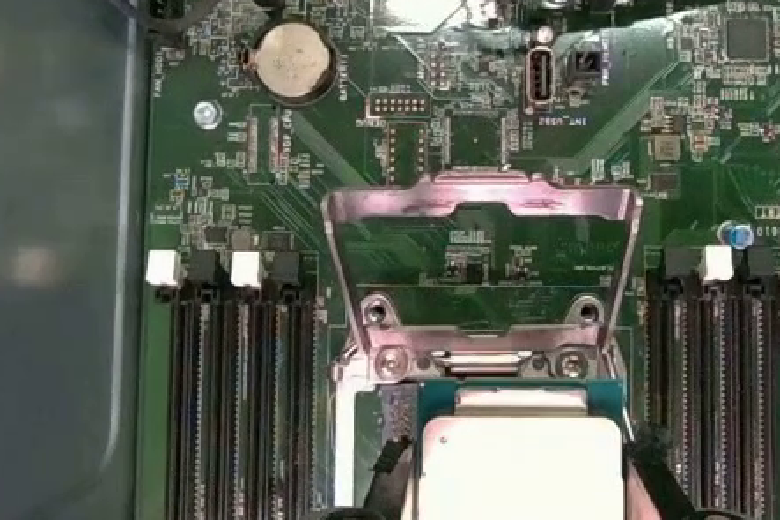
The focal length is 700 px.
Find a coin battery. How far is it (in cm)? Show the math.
Location: (293, 62)
Opposite edges: (264, 33), (324, 92)
Size in pixels = sqrt((324 - 264)^2 + (92 - 33)^2) = 84 px
Actual size: about 2.3 cm
Distance from the camera = focal length * actual size / size in pixels = 700 * 2.3 / 84 = 19.2 cm
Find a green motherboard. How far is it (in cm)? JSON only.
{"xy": [765, 96], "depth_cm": 19.1}
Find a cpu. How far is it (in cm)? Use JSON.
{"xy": [520, 496], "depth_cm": 14.6}
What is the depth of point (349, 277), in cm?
18.3
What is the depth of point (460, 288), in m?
0.187
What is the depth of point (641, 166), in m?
0.189
